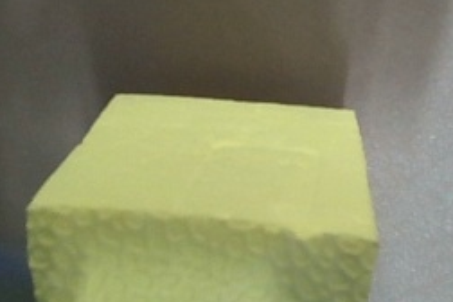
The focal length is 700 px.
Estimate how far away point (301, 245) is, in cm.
11.2
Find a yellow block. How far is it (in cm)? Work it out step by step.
Location: (202, 234)
Edges: (36, 290), (367, 290)
Size in pixels = 367 - 36 = 331 px
Actual size ≈ 5.6 cm
Distance from the camera = focal length × actual size / size in pixels = 700 × 5.6 / 331 = 11.8 cm
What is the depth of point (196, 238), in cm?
11.3
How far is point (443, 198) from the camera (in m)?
0.188
